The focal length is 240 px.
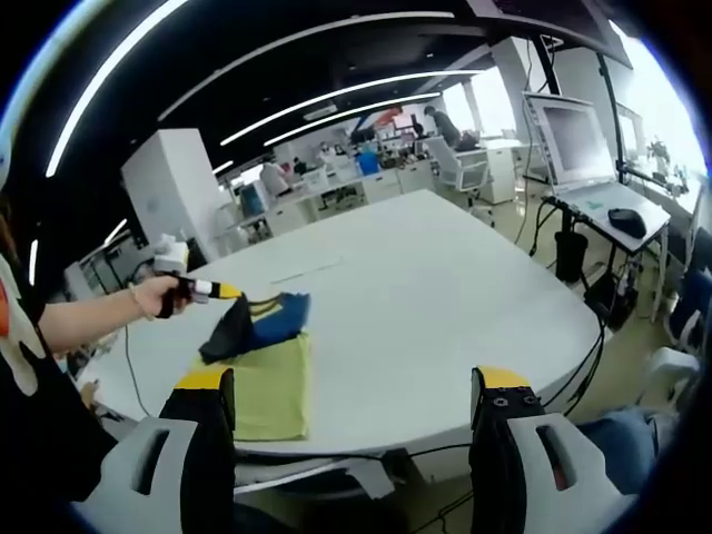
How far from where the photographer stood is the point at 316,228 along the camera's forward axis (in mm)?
1185

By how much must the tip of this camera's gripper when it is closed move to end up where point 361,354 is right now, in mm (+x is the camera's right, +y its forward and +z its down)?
(6, 272, 98)

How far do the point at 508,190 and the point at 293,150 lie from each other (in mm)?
5595

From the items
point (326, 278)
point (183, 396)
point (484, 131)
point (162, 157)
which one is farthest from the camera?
point (484, 131)

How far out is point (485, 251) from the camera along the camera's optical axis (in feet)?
1.73

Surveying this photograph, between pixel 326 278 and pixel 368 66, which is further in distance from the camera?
pixel 368 66

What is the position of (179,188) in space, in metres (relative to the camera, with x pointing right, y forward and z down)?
(-2.231, 2.343, -1.035)

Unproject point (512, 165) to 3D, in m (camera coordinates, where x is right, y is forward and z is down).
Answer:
(2.040, 2.271, -1.306)

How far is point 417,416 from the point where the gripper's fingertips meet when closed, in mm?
210

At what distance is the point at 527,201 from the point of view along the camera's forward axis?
239.5 centimetres

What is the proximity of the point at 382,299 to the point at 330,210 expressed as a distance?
14.274ft

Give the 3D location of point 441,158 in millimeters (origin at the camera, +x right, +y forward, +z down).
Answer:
(935, 2148, -1144)

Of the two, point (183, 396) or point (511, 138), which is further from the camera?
point (511, 138)

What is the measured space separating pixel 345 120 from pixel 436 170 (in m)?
4.66

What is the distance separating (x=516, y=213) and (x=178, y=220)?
4.26 metres

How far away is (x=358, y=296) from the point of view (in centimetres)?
55.7

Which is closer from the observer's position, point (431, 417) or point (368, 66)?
point (431, 417)

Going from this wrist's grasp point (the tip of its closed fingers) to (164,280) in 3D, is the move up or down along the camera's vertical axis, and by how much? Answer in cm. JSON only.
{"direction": "up", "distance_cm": 3.3}

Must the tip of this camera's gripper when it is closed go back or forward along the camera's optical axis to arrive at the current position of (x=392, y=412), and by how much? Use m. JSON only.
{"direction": "forward", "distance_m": 0.153}

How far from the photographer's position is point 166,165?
215.2 centimetres

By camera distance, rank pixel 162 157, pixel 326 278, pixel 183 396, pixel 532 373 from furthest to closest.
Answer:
1. pixel 162 157
2. pixel 326 278
3. pixel 532 373
4. pixel 183 396

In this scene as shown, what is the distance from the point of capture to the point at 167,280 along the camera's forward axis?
0.32 m

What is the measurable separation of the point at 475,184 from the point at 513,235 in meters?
0.63

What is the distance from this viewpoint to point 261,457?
0.27 meters

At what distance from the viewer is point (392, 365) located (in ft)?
1.16

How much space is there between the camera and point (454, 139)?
2.45 meters

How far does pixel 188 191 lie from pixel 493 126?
5.81 metres
